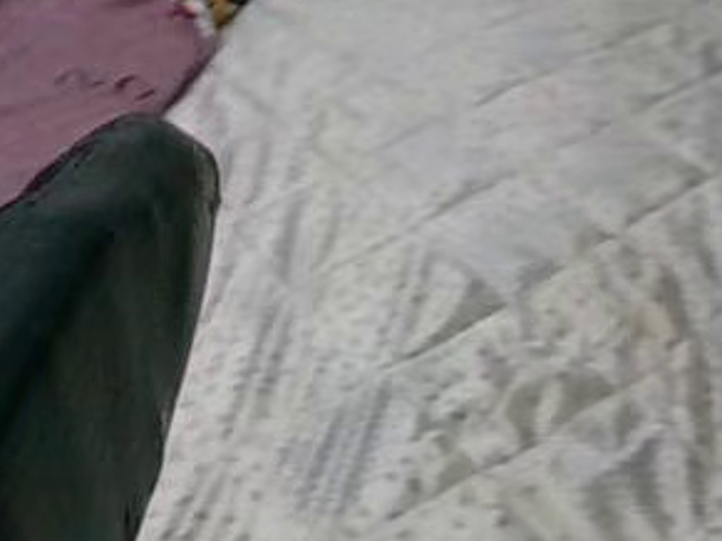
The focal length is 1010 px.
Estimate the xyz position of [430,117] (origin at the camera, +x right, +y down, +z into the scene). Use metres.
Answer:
(0.056, -0.123, 0.806)

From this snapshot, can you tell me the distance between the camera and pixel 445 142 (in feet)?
2.56

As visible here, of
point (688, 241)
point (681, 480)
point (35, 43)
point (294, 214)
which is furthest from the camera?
point (35, 43)

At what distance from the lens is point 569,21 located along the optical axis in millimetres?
893

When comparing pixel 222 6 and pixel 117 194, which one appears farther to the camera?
pixel 222 6

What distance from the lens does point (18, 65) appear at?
0.92 m

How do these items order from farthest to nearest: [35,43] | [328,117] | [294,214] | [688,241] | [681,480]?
[35,43]
[328,117]
[294,214]
[688,241]
[681,480]

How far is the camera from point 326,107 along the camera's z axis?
0.84 m

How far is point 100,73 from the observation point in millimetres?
891

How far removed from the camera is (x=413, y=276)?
26.44 inches

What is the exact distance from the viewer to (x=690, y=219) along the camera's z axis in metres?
0.67

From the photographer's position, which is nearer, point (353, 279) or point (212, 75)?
point (353, 279)

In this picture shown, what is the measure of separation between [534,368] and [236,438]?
173 mm

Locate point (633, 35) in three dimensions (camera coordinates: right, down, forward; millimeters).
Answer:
(241, -207, 860)

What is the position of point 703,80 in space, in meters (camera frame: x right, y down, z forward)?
(0.279, -0.154, 0.792)

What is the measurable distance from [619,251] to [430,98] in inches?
9.48

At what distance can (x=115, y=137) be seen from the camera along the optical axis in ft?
0.30

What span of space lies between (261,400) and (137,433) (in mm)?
529

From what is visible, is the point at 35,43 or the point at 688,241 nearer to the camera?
the point at 688,241

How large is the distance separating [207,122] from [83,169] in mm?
777

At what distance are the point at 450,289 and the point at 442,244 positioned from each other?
43mm

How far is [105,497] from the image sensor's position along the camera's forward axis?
3.20 inches

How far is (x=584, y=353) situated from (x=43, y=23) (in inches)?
24.92
